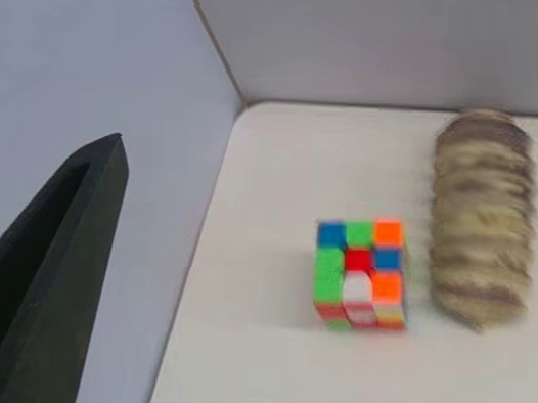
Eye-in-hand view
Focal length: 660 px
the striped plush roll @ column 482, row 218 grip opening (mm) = 69
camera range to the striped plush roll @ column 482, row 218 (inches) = 17
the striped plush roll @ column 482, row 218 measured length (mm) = 157
